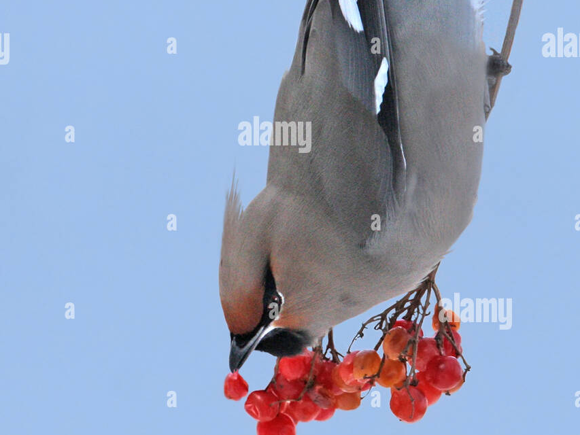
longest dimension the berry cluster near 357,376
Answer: The actual length of the berry cluster near 357,376 is close to 2.6 inches.
